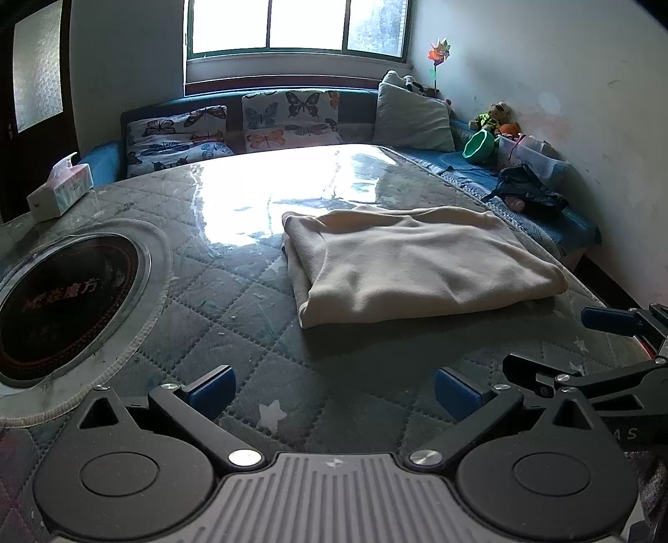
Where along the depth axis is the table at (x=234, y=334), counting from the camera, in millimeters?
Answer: roughly 221 millimeters
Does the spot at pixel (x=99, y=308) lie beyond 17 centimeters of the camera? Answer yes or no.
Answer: yes
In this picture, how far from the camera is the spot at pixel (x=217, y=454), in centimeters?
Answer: roughly 6 centimeters
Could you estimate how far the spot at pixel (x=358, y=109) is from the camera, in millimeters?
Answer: roughly 1823 millimeters
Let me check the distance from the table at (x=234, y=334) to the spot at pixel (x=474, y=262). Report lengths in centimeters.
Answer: roughly 23 centimeters
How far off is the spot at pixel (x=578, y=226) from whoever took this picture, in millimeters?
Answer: roughly 1222 millimeters
